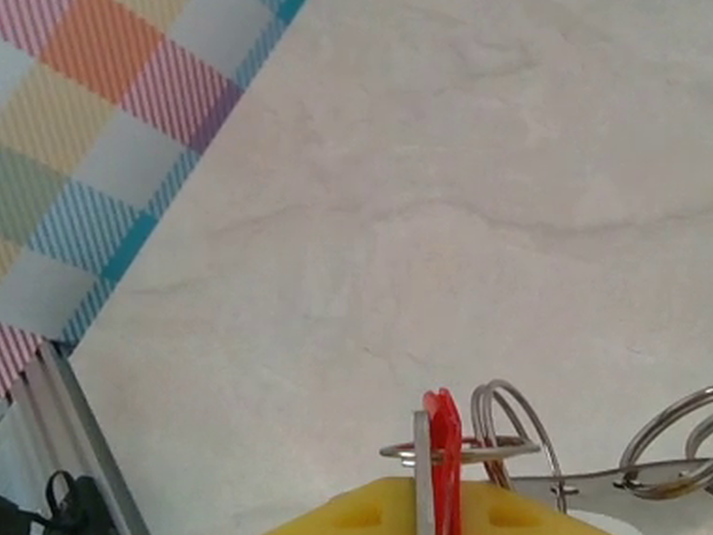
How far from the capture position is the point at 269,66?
0.751m

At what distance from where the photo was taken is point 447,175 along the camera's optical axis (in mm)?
532

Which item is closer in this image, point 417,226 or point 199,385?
point 417,226

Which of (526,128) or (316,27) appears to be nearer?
(526,128)

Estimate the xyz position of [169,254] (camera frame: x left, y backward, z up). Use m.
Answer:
(0.181, -0.742, 0.013)

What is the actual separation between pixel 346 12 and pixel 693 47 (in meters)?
0.357

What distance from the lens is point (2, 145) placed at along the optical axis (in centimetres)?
73.0

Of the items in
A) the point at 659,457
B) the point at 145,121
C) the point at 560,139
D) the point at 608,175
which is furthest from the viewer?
the point at 145,121

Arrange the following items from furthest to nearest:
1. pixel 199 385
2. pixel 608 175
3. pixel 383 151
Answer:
1. pixel 199 385
2. pixel 383 151
3. pixel 608 175

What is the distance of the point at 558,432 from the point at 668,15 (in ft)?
0.897

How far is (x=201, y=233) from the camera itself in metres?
0.717

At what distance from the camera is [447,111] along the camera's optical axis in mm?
556

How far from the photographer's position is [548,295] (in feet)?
1.441

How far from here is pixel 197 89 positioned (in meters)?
0.806

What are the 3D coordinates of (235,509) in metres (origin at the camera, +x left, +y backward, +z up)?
(0.087, -0.551, -0.176)

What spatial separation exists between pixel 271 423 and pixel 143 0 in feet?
1.449

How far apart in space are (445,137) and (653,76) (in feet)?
0.522

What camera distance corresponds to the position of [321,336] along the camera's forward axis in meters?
0.556

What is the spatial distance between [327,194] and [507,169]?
0.173 metres

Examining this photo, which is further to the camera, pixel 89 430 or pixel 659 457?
pixel 89 430

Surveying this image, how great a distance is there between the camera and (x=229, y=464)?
1.881ft

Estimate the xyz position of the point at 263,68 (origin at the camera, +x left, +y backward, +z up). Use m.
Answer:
(0.093, -0.758, 0.203)

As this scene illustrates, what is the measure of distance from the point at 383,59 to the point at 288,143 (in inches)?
4.65
